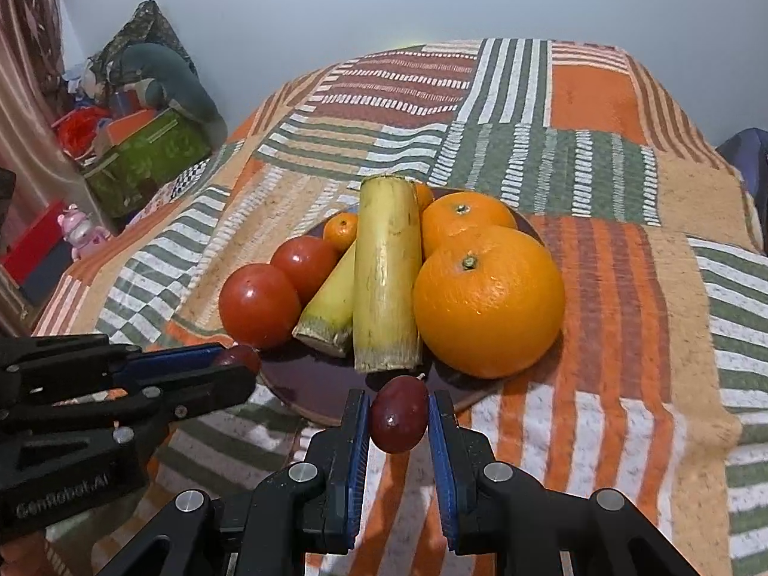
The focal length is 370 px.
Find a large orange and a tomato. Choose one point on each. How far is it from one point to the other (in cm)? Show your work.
Large orange: pixel (489, 296), depth ≈ 13.5 cm
Tomato: pixel (260, 309), depth ≈ 19.0 cm
Difference in the image plane ≈ 10.7 cm
Depth difference = 19.0 − 13.5 = 5.5 cm
Straight-line distance = √(difference in the image plane² + depth difference²) = √(10.7² + 5.5²) = 12.0 cm
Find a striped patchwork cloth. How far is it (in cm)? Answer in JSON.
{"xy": [682, 387], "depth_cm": 14.3}
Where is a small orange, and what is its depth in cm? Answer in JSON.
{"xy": [456, 212], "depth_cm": 19.6}
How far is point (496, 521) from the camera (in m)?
0.068
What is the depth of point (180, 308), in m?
0.252
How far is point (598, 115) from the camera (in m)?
0.316
